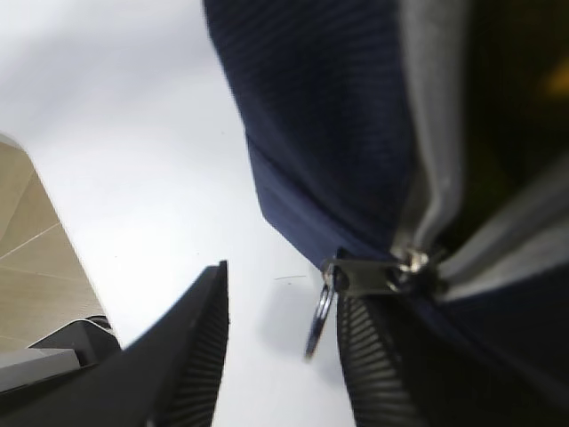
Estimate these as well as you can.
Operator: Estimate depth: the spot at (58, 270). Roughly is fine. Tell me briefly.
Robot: 38 inches, roughly.
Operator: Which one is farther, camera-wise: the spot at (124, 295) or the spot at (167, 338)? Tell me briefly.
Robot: I think the spot at (124, 295).
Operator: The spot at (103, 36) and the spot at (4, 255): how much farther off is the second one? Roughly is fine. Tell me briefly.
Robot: 29 inches, approximately.
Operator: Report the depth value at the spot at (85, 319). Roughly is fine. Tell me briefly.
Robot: Looks like 32 inches.
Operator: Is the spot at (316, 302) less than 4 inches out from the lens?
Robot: no
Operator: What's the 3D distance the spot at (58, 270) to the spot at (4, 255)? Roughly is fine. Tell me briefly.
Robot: About 6 inches.
